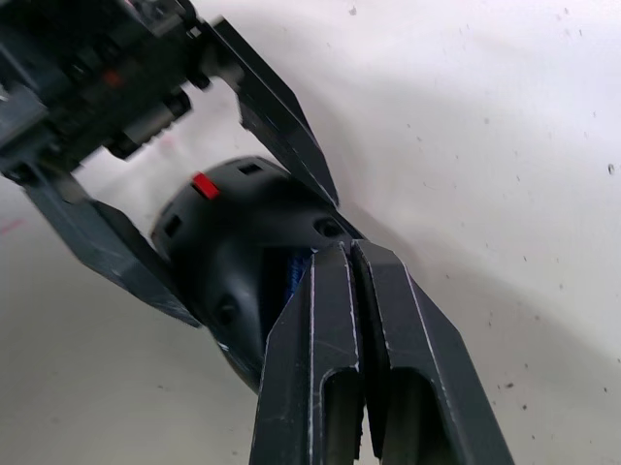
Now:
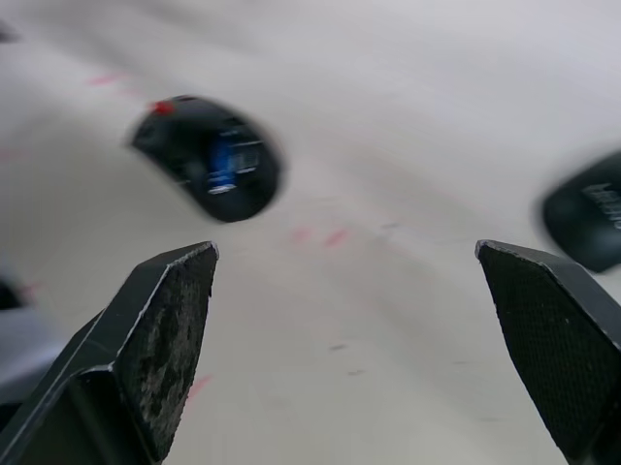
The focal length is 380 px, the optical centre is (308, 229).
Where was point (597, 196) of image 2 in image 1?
out of view
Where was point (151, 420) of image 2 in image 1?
on the gripper
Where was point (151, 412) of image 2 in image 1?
on the gripper
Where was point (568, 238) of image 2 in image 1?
out of view
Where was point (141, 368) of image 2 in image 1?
on the gripper
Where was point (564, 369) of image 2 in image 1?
on the gripper
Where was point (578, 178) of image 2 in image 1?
out of view
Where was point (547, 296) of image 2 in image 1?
on the gripper
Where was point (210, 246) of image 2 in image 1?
on the gripper
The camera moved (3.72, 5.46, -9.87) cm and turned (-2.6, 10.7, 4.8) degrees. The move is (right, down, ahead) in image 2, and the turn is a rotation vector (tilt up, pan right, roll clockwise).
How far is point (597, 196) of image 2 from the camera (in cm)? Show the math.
Same point in image 1: out of view, so can't triangulate
Depth ≈ 18.3 cm
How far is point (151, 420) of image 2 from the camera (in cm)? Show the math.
Same point in image 1: it moves with the camera, so can't triangulate
Depth ≈ 6.3 cm
